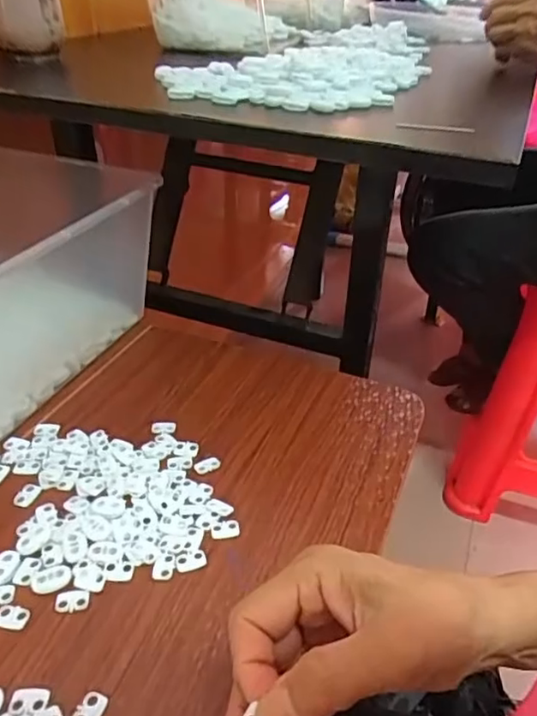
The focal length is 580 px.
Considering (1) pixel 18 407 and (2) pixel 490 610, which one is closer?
(2) pixel 490 610

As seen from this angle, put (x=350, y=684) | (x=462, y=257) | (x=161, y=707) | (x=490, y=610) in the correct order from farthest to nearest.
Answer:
(x=462, y=257) > (x=161, y=707) > (x=490, y=610) > (x=350, y=684)

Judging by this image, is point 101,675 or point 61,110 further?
point 61,110

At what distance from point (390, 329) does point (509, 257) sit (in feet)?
2.67

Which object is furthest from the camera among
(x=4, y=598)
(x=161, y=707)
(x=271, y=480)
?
(x=271, y=480)

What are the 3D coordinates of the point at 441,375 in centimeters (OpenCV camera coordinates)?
(35.7, 3.7, 117.1)

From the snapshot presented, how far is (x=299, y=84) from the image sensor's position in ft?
1.68

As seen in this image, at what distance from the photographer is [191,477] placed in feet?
1.41

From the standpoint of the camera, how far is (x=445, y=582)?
0.26m

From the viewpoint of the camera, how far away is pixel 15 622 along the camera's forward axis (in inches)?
13.40

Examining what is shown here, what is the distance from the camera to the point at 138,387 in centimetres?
51.6

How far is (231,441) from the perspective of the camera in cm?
46.4

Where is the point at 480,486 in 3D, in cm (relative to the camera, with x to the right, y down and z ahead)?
(38.5, 23.3, 103.1)

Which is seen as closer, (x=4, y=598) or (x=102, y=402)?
(x=4, y=598)

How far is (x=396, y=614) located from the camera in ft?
0.77

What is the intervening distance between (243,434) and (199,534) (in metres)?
0.10

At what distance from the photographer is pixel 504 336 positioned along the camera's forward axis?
991 millimetres

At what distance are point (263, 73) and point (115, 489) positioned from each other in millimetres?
392

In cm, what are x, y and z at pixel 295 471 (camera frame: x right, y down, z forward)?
(2.1, 8.7, 44.2)

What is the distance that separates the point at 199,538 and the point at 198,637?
0.07 m

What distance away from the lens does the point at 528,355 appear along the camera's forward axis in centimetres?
91.9

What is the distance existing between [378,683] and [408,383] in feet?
4.42

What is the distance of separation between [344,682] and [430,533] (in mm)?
868
